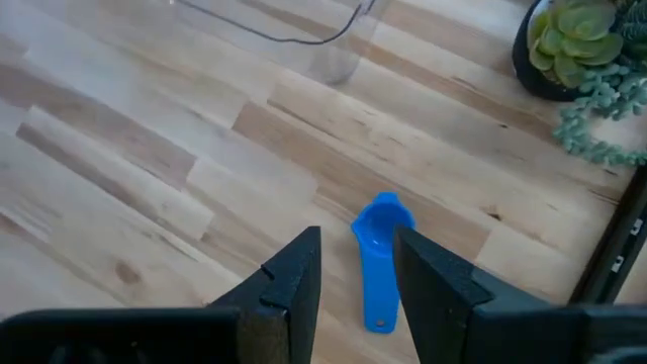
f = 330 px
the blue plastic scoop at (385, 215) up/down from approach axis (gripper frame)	down by 8.4 cm
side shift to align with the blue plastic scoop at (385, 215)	right by 4.4 cm
